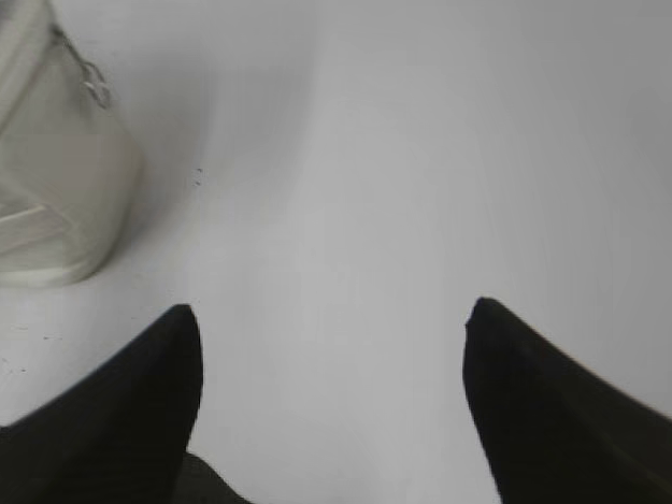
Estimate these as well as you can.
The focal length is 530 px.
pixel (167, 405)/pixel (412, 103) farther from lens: pixel (412, 103)
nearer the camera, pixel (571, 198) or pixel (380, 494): pixel (380, 494)
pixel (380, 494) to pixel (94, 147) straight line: 11.0 in
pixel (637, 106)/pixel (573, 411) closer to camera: pixel (573, 411)
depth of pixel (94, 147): 13.6 in
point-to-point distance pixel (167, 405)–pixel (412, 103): 14.0 in
